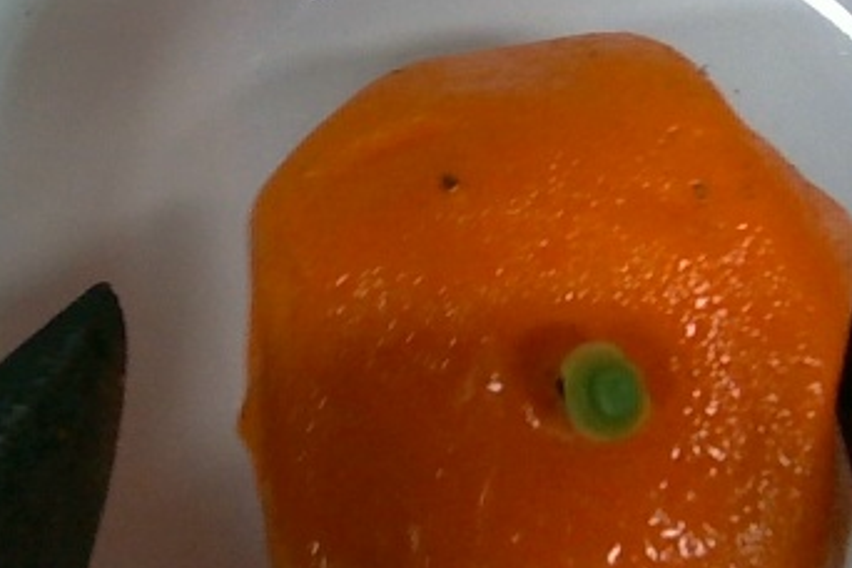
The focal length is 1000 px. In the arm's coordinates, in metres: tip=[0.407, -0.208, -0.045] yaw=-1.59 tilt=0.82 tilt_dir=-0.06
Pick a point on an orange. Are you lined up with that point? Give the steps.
Orange: pixel (551, 382)
Spot straight below the gripper: (475, 325)
Offset right in the picture ≈ 0.004 m
Offset up in the picture ≈ -0.006 m
Picture right, in the arm's axes = (cos(yaw), sin(yaw)) = (cos(-1.59), sin(-1.59)) = (-0.019, -1.000)
Picture up, in the arm's axes = (-sin(yaw), cos(yaw)) = (1.000, -0.019)
Move = offset right × picture right + offset up × picture up = 0.004 × (-0.019, -1.000) + (-0.006) × (1.000, -0.019) = (-0.006, -0.004) m
Target = tip + move = (0.407, -0.208) + (-0.006, -0.004) = (0.401, -0.212) m
Distance to move = √((-0.006)² + (-0.004)²) = 0.007 m
Lined up (within 0.02 m)? 0.007 < 0.02, so yes
